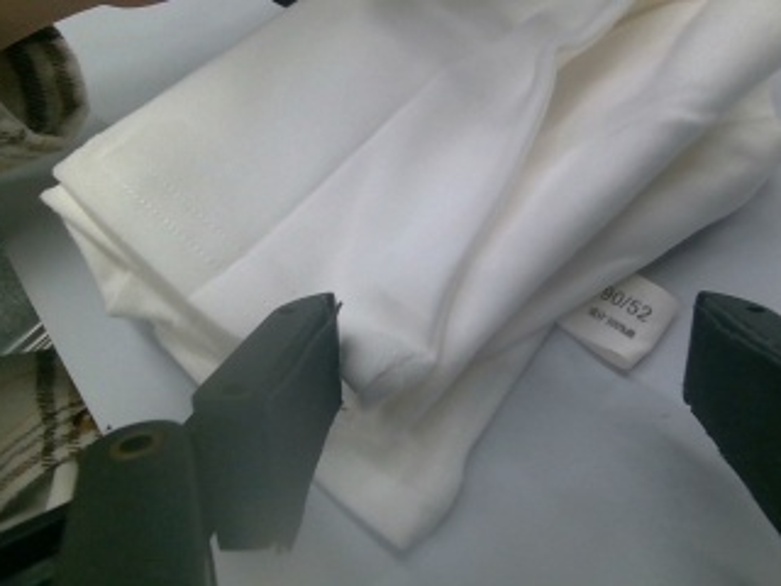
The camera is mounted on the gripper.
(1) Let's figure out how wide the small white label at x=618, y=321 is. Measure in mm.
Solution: 19 mm.
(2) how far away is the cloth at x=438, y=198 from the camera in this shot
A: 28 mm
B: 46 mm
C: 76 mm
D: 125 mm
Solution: D
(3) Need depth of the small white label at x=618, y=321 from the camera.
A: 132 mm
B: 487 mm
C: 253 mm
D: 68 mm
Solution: A
